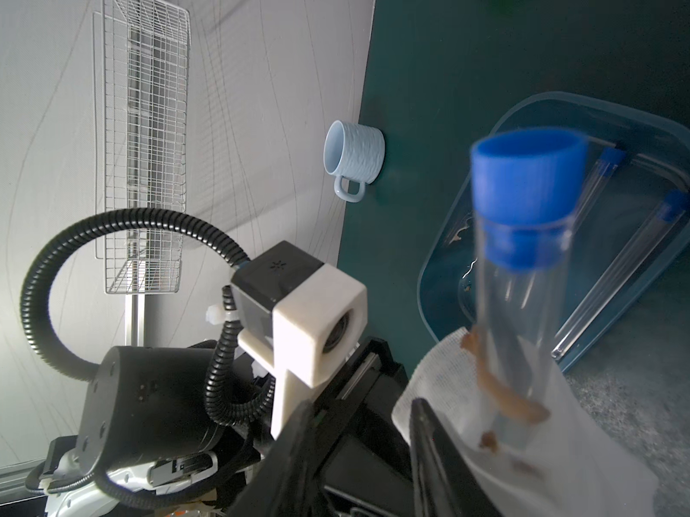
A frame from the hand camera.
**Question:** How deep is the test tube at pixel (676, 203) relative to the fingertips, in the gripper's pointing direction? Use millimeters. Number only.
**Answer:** 144

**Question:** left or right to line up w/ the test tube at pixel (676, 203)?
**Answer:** right

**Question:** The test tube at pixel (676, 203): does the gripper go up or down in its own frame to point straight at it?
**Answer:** up

